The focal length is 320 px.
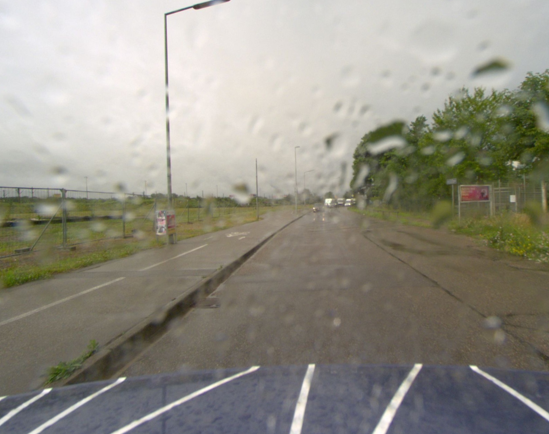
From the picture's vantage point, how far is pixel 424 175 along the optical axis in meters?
33.8

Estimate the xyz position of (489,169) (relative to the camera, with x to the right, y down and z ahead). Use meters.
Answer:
(16.14, -3.58, 21.75)

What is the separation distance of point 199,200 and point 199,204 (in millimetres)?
331

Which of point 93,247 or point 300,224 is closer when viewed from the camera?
point 93,247

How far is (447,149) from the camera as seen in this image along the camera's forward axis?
72.9 ft

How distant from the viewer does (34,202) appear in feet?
32.9

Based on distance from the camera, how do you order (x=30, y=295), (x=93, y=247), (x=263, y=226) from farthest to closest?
(x=263, y=226)
(x=93, y=247)
(x=30, y=295)

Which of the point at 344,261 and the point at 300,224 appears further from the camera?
the point at 300,224

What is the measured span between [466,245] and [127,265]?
34.1 ft

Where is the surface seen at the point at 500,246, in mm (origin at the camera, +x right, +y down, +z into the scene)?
(6781, 893, 8698)

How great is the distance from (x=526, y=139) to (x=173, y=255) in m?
14.6

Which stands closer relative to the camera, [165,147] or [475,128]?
[165,147]

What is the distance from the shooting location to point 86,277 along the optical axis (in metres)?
7.82

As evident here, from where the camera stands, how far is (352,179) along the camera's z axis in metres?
62.0

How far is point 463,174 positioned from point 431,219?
3644mm

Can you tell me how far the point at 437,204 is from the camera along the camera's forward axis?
2509cm

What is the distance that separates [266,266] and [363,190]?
56728 millimetres

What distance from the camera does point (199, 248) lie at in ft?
37.7

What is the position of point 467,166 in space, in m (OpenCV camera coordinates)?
(13.75, -3.60, 20.79)

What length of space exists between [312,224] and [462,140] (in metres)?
11.8

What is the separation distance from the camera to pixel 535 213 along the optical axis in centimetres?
1319

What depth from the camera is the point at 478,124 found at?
19.0 meters

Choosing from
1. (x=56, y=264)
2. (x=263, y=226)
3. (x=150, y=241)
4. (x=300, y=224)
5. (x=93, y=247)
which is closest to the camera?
(x=56, y=264)
